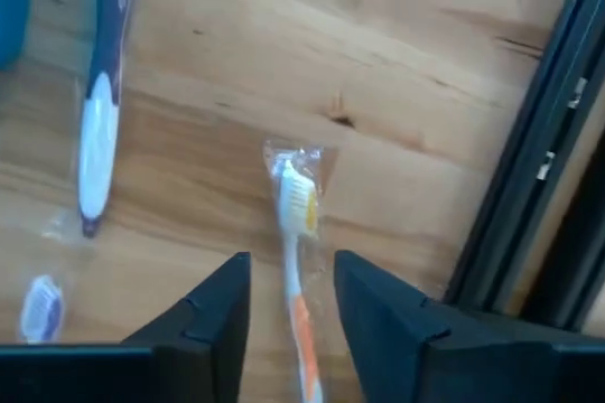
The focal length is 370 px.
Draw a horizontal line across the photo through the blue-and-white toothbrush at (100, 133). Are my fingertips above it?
No.

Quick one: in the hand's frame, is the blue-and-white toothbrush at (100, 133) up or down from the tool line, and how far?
Up: 29 millimeters.

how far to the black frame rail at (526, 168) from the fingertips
About 155 millimeters.

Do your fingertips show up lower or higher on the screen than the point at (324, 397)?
Higher.

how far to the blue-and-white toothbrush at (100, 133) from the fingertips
About 102 millimeters.

